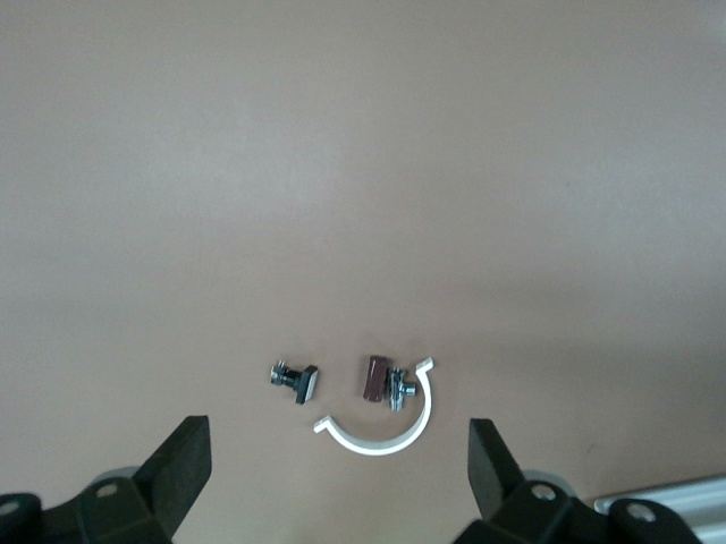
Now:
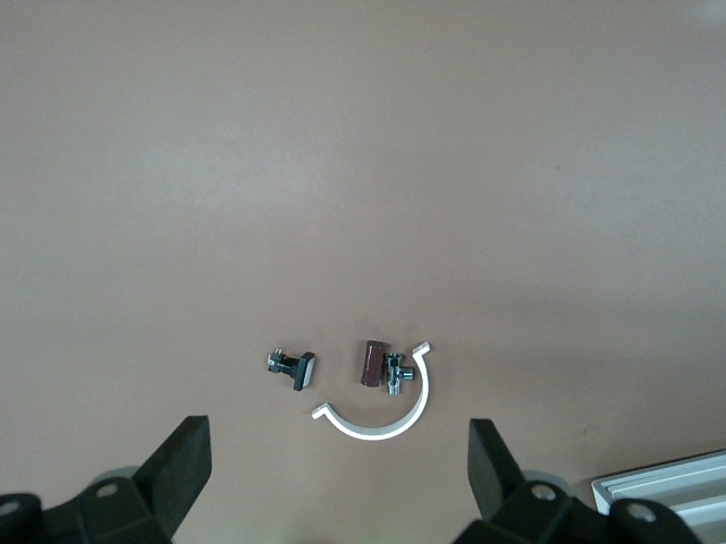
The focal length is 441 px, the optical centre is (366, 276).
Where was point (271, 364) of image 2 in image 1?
[274, 376]
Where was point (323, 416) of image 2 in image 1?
[325, 430]
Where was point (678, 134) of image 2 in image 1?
[693, 151]
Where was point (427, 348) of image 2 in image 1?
[430, 365]
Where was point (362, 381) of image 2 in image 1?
[364, 395]
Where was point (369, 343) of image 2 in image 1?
[372, 358]
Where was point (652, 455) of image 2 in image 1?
[658, 476]
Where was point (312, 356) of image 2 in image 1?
[315, 369]
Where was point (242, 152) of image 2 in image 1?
[247, 164]
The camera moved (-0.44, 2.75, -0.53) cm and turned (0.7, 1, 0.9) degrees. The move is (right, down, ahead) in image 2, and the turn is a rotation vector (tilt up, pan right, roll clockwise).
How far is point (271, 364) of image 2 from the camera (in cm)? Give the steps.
Match in image 1: (274, 376)
Lens distortion: small
Corrected for the turn = (274, 376) rotated by (-0.7, -1, -0.9) degrees = (267, 384)
Disparity in y = 384 - 364 = 20 px
Pixels from centre = 384 - 276 = 108 px
Depth = (focal length × move down - pixels from centre × move ahead) / disparity = (441 × 2.75 - 108 × (-0.53)) / 20 = (1212.75 - (-57.24)) / 20 = 1269.99 / 20 = 63.5 cm
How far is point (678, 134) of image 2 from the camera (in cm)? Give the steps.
Match in image 1: (693, 151)
Lens distortion: small
Corrected for the turn = (693, 151) rotated by (-0.7, -1, -0.9) degrees = (678, 153)
Disparity in y = 153 - 134 = 19 px
Pixels from centre = 153 - 276 = -123 px
Depth = (focal length × move down - pixels from centre × move ahead) / disparity = (441 × 2.75 - (-123) × (-0.53)) / 19 = (1212.75 - 65.19) / 19 = 1147.56 / 19 = 60.4 cm
